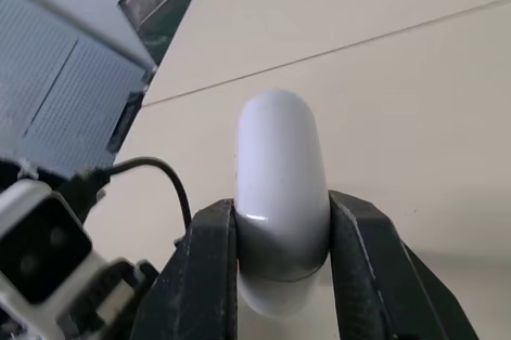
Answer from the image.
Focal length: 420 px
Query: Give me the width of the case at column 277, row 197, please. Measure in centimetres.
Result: 2.0 centimetres wide.
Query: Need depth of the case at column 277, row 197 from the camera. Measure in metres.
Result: Approximately 0.086 metres.
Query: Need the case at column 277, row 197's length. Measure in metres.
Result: I'd guess 0.055 metres.
